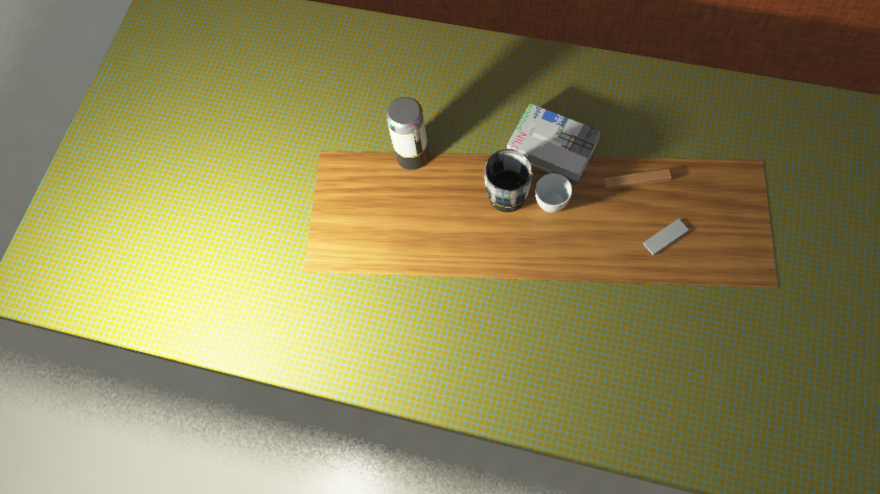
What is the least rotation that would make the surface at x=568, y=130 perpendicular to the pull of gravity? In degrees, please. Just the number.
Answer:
0
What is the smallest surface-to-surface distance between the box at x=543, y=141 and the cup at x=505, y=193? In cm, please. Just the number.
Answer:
3.1
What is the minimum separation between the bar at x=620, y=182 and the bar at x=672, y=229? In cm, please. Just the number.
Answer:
6.6
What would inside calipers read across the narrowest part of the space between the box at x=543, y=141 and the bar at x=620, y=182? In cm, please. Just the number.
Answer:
3.4
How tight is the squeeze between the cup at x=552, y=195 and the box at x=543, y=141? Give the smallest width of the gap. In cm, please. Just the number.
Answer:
1.9
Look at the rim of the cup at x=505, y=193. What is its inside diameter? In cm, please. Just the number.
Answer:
6.6
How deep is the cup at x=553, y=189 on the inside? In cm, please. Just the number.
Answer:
4.1
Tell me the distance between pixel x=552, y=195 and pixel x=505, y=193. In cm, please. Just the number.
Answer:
10.9
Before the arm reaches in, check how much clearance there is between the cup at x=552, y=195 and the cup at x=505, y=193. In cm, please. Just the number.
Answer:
0.8
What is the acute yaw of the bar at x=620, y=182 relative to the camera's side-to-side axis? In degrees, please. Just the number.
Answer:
7
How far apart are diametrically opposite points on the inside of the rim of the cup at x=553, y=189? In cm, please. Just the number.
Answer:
5.1
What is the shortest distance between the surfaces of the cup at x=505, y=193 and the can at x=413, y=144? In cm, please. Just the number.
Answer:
10.4
